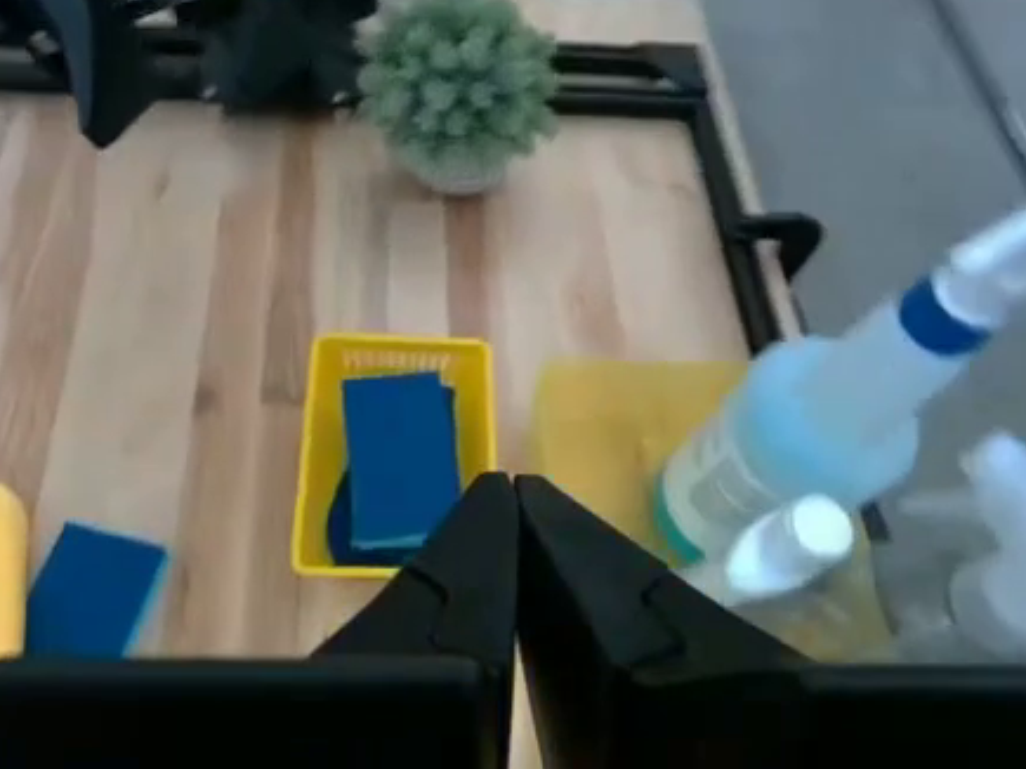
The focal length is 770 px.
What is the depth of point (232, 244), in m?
0.59
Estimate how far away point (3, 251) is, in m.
0.57
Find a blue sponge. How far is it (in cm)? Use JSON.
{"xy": [97, 583], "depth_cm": 44.3}
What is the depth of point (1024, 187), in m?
2.02
